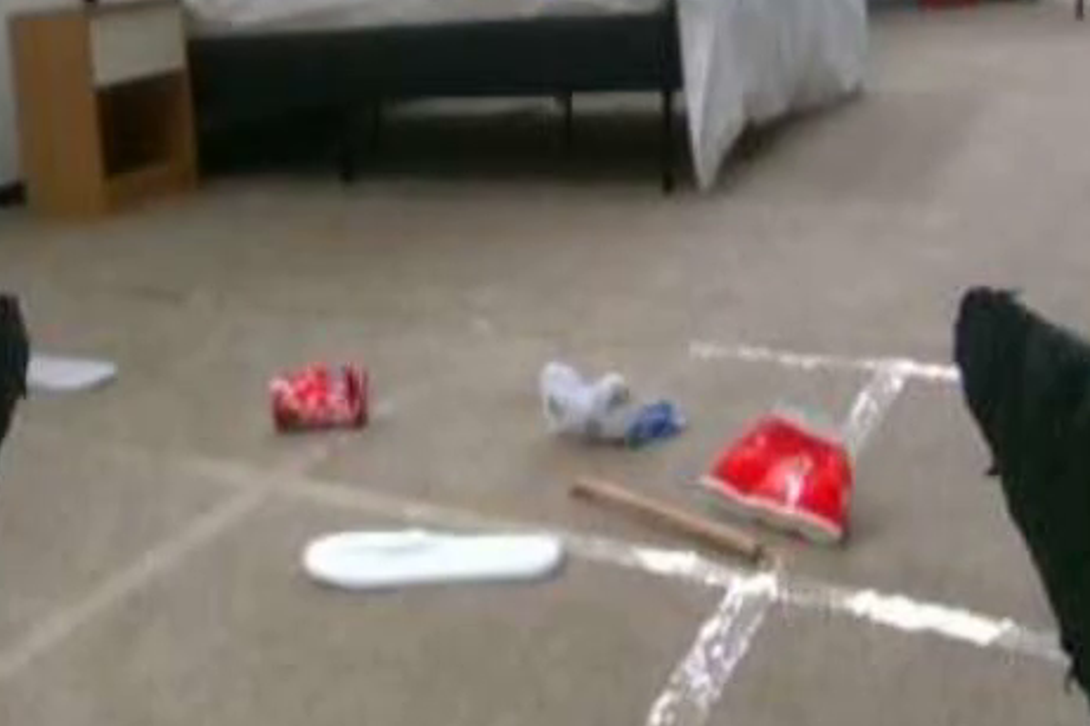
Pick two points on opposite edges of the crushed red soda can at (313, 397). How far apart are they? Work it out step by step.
Real size ≈ 13.3 cm
Endpoints: (273, 400), (367, 395)
Size in the image = √((367 − 273)² + (400 − 395)²) = 94 px
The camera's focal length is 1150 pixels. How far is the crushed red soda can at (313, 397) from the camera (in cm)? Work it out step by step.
Distance from the camera = focal length × real size ÷ size in the image = 1150 × 13.3 ÷ 94 = 162.7 cm
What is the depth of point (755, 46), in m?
3.002
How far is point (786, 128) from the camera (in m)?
3.460
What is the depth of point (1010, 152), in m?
2.821
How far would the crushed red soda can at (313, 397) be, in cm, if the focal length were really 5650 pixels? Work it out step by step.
Distance from the camera = focal length × real size ÷ size in the image = 5650 × 13.3 ÷ 94 = 799.4 cm
